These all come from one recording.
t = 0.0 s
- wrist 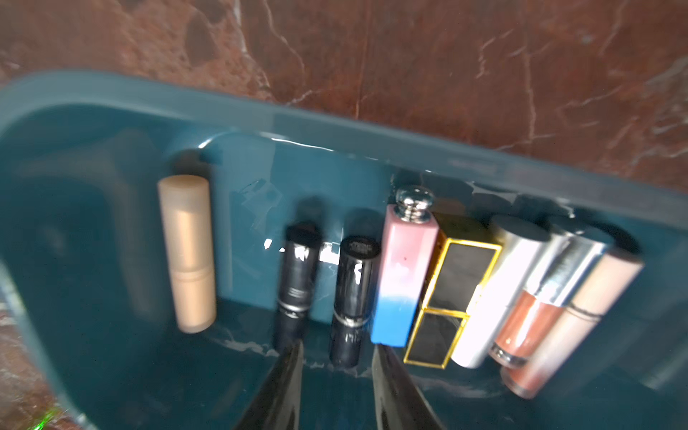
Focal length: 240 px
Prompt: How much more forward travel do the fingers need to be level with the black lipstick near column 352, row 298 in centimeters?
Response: Something like 2.7 cm.

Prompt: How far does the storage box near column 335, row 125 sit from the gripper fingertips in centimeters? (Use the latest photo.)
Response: Roughly 8.3 cm.

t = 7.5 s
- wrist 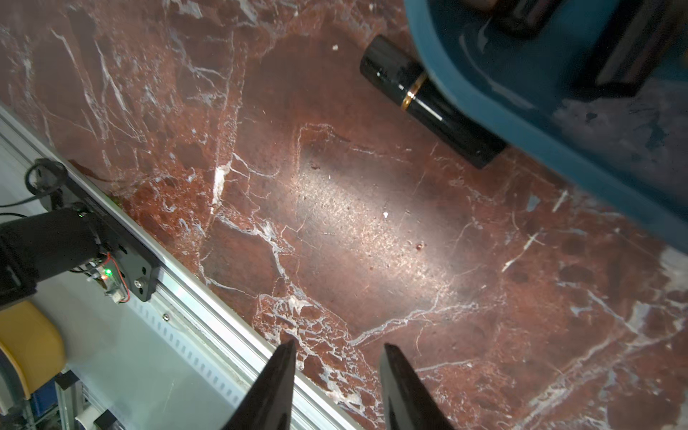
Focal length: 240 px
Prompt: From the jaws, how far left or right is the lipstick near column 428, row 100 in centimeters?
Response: 4.3 cm right, roughly.

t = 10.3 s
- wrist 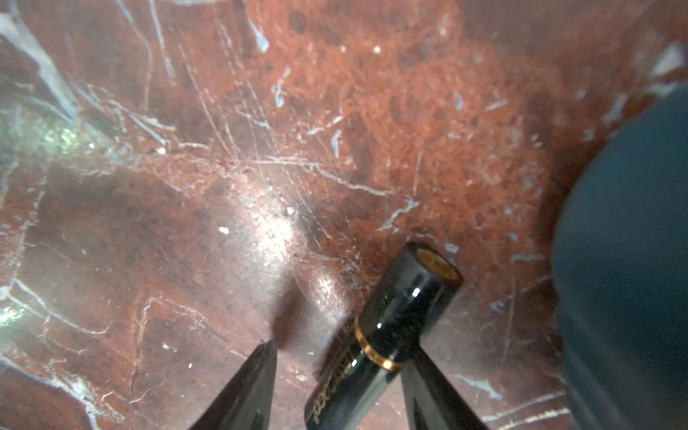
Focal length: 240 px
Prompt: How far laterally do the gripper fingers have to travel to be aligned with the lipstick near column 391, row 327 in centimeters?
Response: Around 1.5 cm right.

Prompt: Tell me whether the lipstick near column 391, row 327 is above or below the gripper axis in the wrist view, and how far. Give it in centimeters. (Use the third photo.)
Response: That's 2.9 cm up, gripper frame.

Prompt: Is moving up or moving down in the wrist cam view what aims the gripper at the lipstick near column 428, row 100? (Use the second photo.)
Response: Direction: up.

